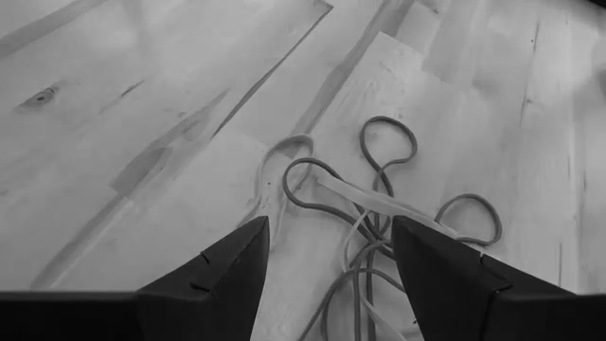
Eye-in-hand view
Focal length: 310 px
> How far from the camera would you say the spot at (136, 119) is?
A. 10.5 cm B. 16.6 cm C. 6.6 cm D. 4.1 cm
B
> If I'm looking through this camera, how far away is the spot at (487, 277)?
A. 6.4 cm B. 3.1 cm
A
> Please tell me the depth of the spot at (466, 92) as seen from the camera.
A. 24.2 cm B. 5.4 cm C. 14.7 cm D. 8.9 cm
A
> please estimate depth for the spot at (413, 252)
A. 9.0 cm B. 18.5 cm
A
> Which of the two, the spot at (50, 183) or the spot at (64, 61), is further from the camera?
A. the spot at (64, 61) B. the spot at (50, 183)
A
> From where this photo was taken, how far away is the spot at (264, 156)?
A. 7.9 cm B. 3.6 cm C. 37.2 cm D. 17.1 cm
D
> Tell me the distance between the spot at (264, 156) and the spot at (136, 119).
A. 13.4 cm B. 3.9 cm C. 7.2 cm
C
